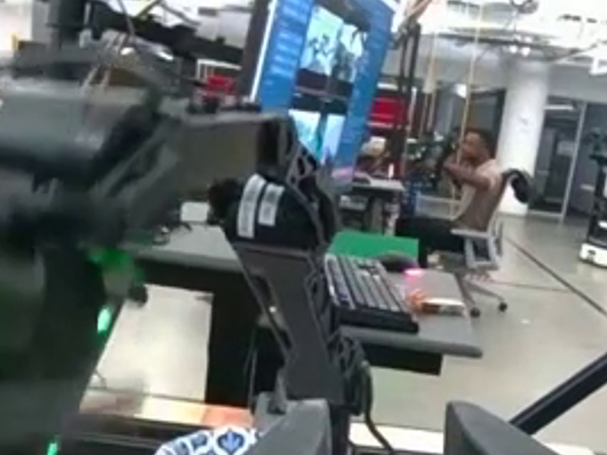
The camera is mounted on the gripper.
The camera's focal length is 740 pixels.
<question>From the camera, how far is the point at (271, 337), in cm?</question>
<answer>118.2 centimeters.</answer>
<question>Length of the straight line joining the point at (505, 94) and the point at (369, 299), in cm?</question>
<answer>I get 451.1 centimeters.</answer>
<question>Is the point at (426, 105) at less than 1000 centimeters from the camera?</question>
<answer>yes</answer>
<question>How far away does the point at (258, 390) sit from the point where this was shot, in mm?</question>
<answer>1202 millimeters from the camera.</answer>
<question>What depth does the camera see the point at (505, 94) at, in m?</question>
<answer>The camera is 5.397 meters from the point at (505, 94).</answer>
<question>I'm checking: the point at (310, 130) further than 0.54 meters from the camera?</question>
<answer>yes</answer>
